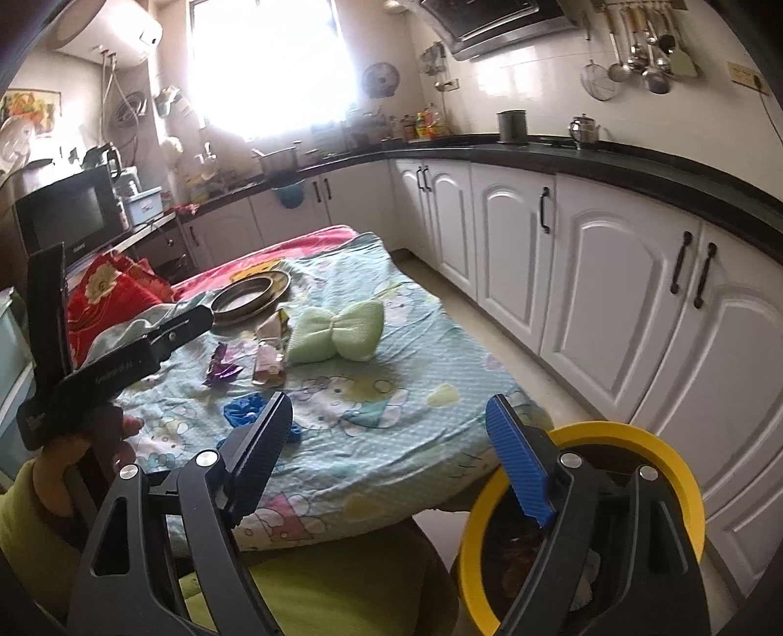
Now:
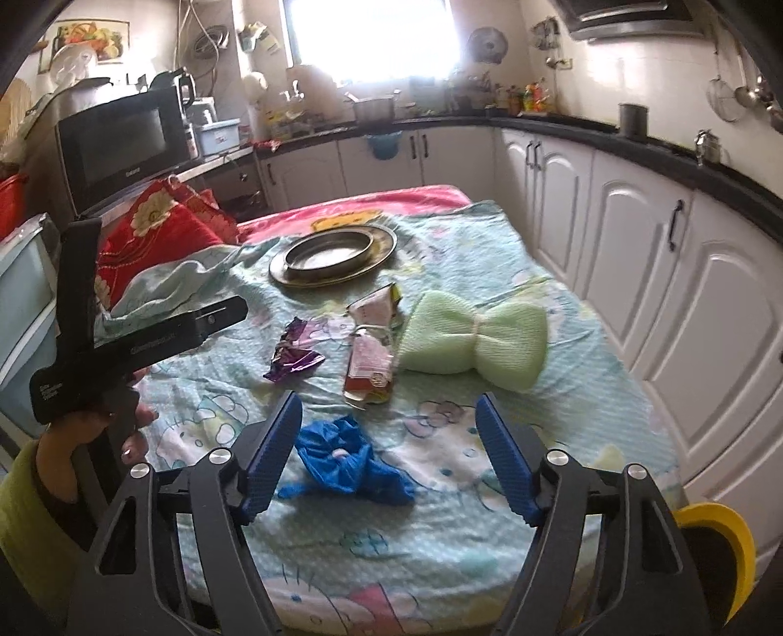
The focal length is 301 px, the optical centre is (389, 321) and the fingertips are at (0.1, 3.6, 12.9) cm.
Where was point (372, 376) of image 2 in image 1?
[269, 368]
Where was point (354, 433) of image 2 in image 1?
[258, 401]
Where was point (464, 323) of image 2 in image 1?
[324, 323]
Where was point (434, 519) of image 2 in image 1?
[314, 447]
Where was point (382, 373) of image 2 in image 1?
[276, 365]
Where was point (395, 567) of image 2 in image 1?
[290, 478]
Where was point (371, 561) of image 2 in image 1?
[275, 477]
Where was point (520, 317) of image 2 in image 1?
[360, 311]
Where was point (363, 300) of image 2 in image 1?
[262, 323]
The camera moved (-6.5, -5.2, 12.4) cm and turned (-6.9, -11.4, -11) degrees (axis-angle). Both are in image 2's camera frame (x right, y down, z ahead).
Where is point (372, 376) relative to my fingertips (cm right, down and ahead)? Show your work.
Match in image 1: (269, 368)
Lens distortion: small
With the camera's turn undone = (269, 368) rotated by (6.9, 11.4, 11) degrees = (332, 313)
Disparity in y = 313 − 376 = -63 px
Pixels from centre = 313 − 321 = -8 px
Depth = (focal length × move down − pixels from centre × move ahead) ÷ disparity = (301 × (-5.2) − (-8) × 12.4) ÷ (-63) = (-1565.2 − (-99.2)) ÷ (-63) = -1466 ÷ (-63) = 23.3 cm
Right of the camera = (x − centre x) × depth ÷ focal length = (372 − 389) × 23.3 ÷ 301 = -1.3 cm
Down from the camera = (y − centre y) × depth ÷ focal length = (376 − 321) × 23.3 ÷ 301 = 4.3 cm
Offset = (right, down, depth) − fingertips = (-1.3, 4.3, 23.3) − (0.1, 3.6, 12.9) = (-1.4, 0.7, 10.4) cm
Between the fingers? no
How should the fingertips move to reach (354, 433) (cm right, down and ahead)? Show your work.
Match in image 1: (258, 401)
Lens distortion: small
With the camera's turn undone = (258, 401) rotated by (6.9, 11.4, 11) degrees = (318, 341)
Disparity in y = 341 − 433 = -92 px
Pixels from centre = 341 − 321 = 20 px
Depth = (focal length × move down − pixels from centre × move ahead) ÷ disparity = (301 × (-5.2) − 20 × 12.4) ÷ (-92) = (-1565.2 − 248) ÷ (-92) = -1813.2 ÷ (-92) = 19.7 cm
Right of the camera ≈ -2.4 cm
Down from the camera ≈ 7.8 cm
Offset = (right, down, depth) − fingertips = (-2.4, 7.8, 19.7) − (0.1, 3.6, 12.9) = (-2.5, 4.2, 6.8) cm
Between the fingers? no
